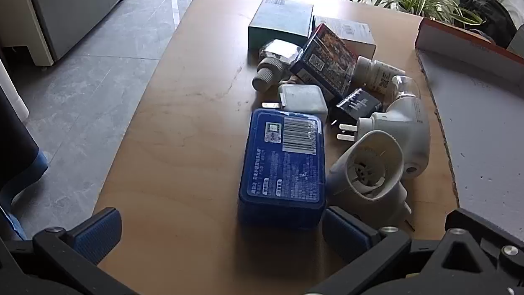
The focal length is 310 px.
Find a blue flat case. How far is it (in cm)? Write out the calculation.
Position in the image: (281, 160)
Opposite edges: (243, 163), (325, 172)
Size in the image = √((325 - 243)² + (172 - 163)²) = 82 px
Real size ≈ 5.6 cm
Depth = focal length · real size / size in the image = 310 · 5.6 / 82 = 21.2 cm
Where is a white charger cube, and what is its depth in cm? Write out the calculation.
Position in the image: (301, 99)
Opposite edges: (278, 91), (326, 105)
Size in the image = √((326 - 278)² + (105 - 91)²) = 50 px
Real size ≈ 4.3 cm
Depth = focal length · real size / size in the image = 310 · 4.3 / 50 = 26.7 cm
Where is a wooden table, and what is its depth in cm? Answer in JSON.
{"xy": [178, 120], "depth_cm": 28.2}
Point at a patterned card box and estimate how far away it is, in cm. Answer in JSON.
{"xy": [324, 57], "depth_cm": 29.0}
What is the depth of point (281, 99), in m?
0.260
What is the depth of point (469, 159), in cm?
24.2
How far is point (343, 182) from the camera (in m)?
0.179
